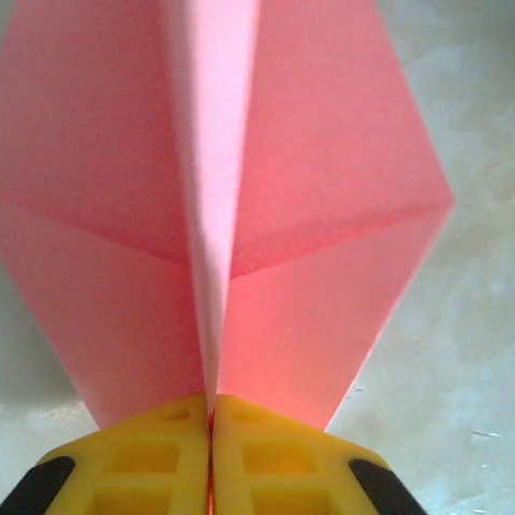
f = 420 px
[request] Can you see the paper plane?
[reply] Yes.
